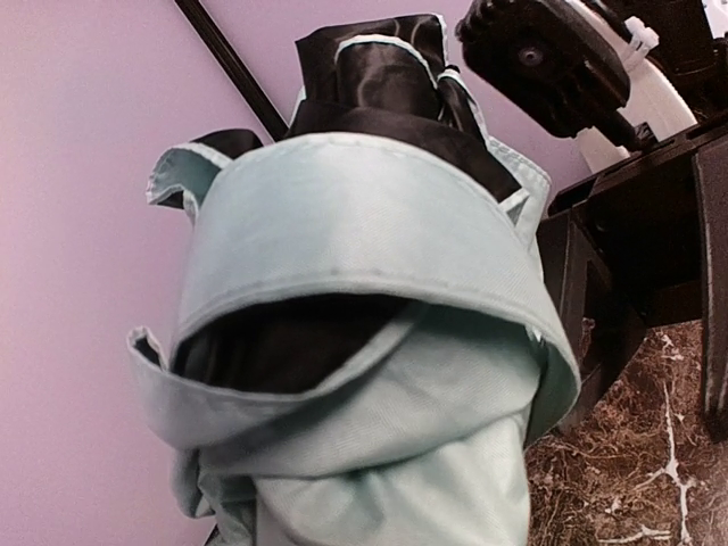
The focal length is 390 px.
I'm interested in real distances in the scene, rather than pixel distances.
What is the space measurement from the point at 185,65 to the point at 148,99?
12.4 cm

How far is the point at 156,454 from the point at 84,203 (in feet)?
1.29

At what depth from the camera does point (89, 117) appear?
0.49 metres

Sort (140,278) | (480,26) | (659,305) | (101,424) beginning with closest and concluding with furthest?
(480,26)
(659,305)
(101,424)
(140,278)

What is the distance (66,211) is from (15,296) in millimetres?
146

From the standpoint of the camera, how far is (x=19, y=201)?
401mm

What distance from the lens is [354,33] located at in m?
0.08

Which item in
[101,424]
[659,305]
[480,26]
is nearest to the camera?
[480,26]

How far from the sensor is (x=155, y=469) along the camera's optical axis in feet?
1.61

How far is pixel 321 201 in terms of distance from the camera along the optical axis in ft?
0.16

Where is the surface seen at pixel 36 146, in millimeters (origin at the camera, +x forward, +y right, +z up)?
(422, -470, 190)

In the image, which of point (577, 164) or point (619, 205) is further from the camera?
point (577, 164)

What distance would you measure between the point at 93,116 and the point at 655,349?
2.816 feet

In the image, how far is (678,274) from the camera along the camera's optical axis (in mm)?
110

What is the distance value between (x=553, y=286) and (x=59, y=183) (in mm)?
617

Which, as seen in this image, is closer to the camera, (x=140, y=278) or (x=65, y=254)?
(x=65, y=254)

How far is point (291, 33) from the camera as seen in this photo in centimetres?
63.6

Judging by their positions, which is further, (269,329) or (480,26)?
(480,26)

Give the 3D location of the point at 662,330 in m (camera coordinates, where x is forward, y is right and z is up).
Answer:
(0.368, 0.374, -0.068)

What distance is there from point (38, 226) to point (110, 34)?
37.6 centimetres

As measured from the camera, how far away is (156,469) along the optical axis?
1.617 ft

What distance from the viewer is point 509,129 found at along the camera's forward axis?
60.1 cm

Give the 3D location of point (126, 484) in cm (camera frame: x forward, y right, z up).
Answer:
(45.1, -33.6, -30.9)
